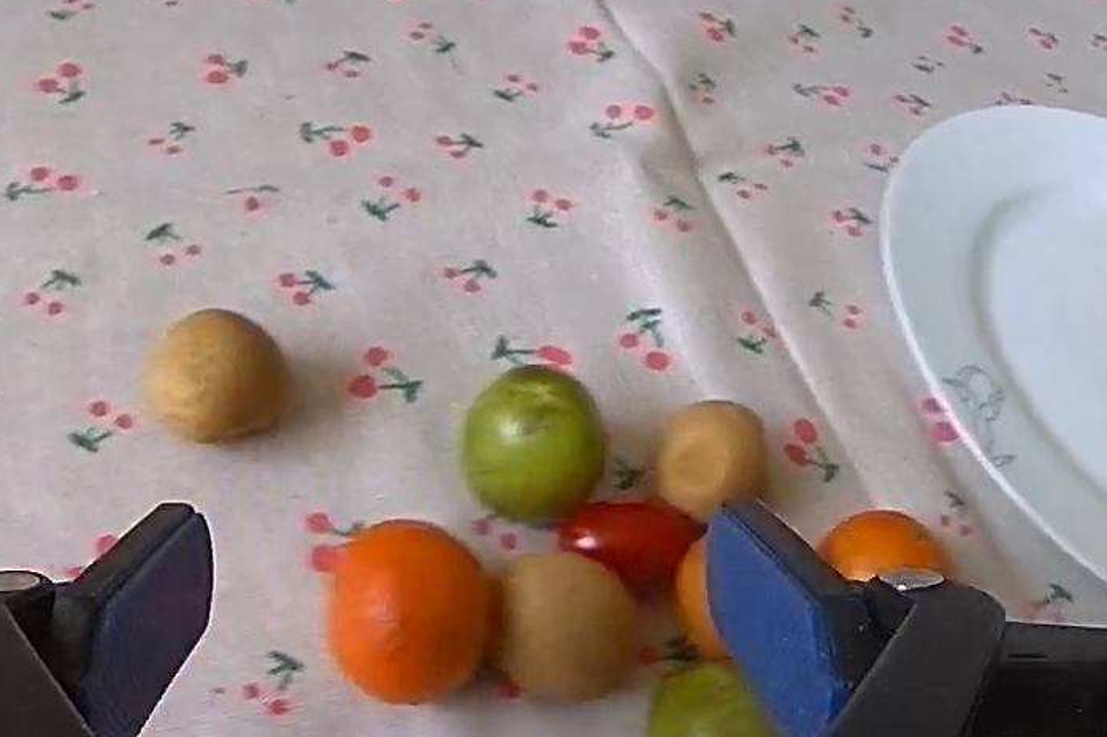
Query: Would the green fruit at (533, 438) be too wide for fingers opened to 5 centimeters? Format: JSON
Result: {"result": false}
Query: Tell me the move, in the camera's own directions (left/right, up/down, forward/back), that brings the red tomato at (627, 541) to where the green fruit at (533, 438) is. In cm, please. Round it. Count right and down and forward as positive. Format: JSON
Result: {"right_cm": -2, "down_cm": -2, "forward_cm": 0}
